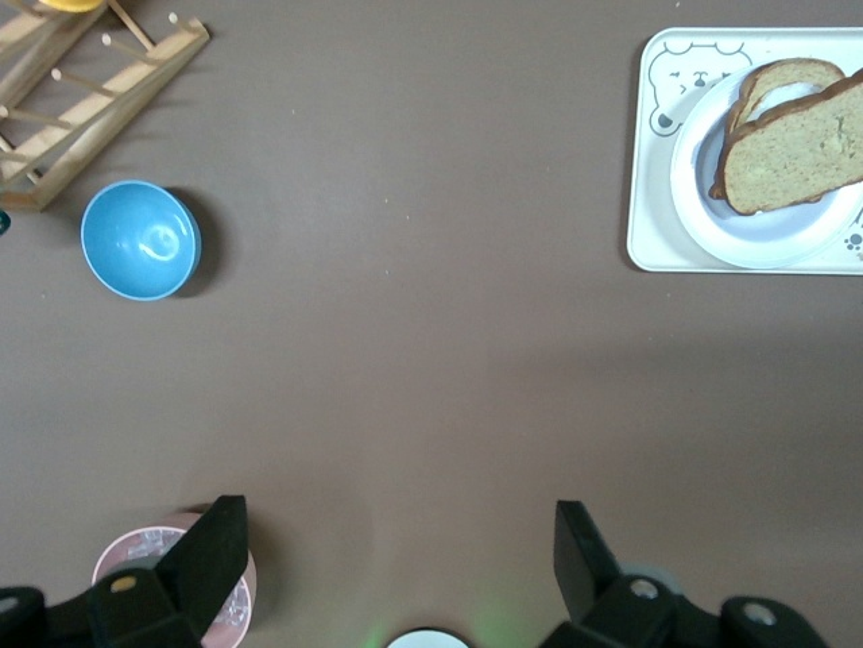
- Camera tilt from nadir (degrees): 10
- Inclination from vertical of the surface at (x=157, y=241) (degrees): 85
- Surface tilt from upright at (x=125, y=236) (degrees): 62
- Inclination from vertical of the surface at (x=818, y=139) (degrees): 63
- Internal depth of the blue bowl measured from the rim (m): 0.034
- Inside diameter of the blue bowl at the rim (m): 0.123
